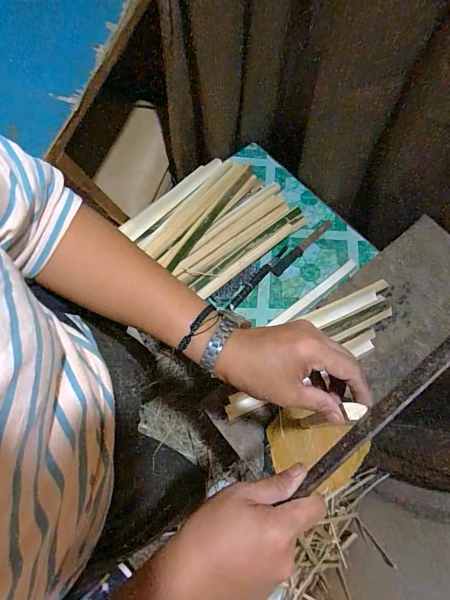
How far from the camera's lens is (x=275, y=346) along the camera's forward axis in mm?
278

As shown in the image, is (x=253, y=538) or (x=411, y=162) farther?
(x=411, y=162)

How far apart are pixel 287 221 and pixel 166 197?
24.9 cm

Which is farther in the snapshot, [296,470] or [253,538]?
[296,470]

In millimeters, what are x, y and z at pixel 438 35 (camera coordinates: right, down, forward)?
(318, -394, 509)

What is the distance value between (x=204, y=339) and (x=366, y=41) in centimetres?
57.2

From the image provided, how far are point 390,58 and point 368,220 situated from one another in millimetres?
345

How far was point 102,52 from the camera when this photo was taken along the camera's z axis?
1.448 ft

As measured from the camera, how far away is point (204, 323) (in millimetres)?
298

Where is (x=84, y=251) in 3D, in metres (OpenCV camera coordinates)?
(-0.122, -0.042, 0.296)

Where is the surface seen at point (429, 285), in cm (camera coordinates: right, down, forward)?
(39.5, -2.9, 66.0)

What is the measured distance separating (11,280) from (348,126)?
714 millimetres

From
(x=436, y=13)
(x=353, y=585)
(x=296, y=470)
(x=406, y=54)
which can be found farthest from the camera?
(x=353, y=585)

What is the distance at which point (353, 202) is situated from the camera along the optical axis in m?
0.822

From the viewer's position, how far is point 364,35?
0.543m

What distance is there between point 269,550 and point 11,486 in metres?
0.167

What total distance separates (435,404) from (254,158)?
0.614 meters

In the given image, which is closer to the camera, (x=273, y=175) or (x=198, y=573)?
(x=198, y=573)

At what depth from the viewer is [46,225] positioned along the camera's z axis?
0.287m

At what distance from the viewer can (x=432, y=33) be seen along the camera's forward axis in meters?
0.507

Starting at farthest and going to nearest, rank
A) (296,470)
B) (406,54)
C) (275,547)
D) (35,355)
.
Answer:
(406,54)
(296,470)
(275,547)
(35,355)

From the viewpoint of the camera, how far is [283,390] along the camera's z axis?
0.911 feet

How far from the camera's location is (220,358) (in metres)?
0.292
